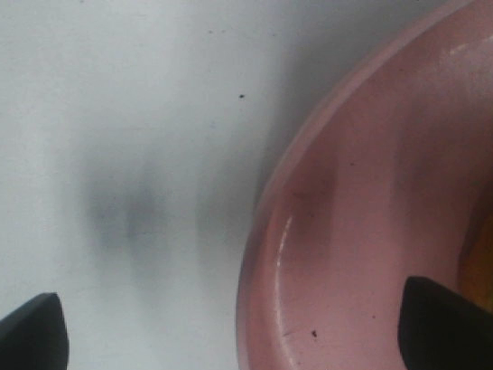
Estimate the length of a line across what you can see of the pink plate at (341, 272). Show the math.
Actual size ≈ 7.6 cm
Edges: (269, 182), (474, 242)
Apparent size = √((474 − 269)² + (242 − 182)²) = 214 px
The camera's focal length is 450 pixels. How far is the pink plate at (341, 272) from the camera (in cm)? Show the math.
Distance = focal length × actual size ÷ apparent size = 450 × 7.6 ÷ 214 = 16.0 cm
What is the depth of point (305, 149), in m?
0.145
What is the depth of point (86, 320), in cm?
15.6
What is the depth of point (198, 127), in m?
0.142
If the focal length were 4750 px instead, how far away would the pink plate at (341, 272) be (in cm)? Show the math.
Distance = focal length × actual size ÷ apparent size = 4750 × 7.6 ÷ 214 = 168.7 cm
